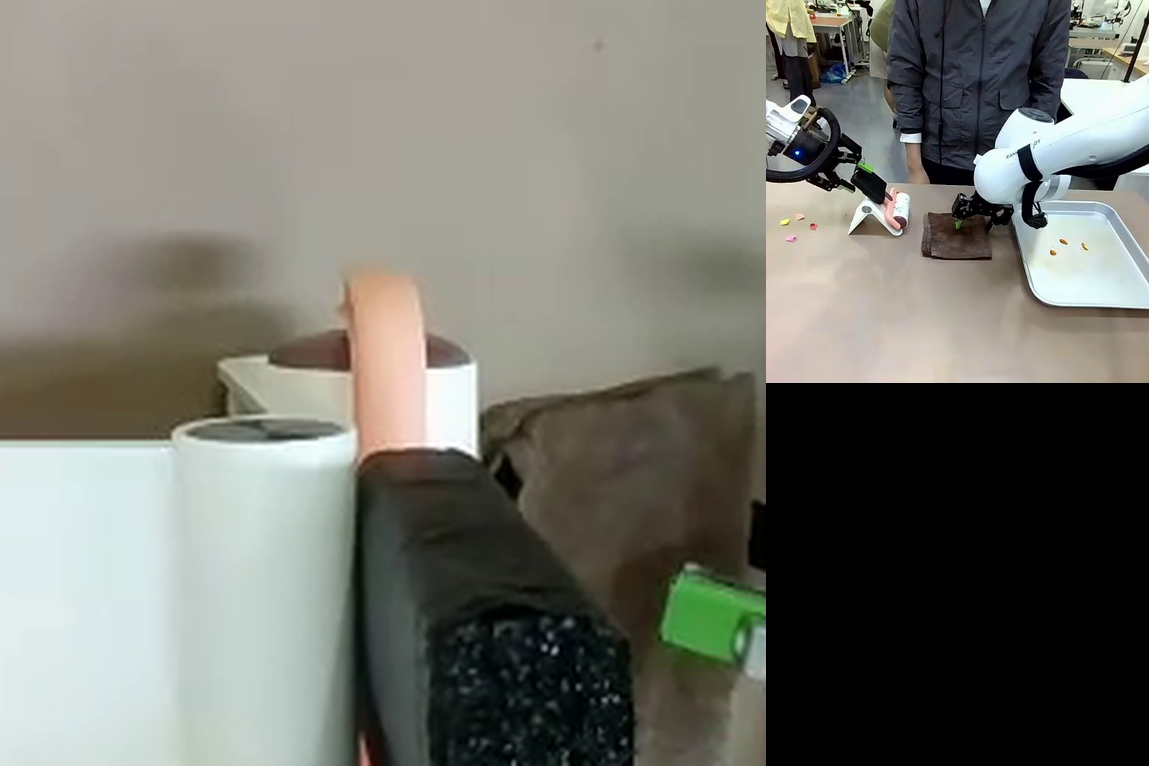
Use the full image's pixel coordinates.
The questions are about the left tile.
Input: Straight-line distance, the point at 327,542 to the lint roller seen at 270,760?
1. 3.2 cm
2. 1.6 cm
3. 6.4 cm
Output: 1
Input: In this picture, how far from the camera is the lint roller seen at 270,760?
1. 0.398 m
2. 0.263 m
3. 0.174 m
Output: 3
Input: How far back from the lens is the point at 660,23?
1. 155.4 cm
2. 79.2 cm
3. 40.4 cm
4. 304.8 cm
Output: 3
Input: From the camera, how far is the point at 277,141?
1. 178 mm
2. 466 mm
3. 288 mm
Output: 3
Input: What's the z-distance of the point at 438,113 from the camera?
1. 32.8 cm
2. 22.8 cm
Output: 1
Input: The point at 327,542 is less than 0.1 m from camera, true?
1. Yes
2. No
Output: 2
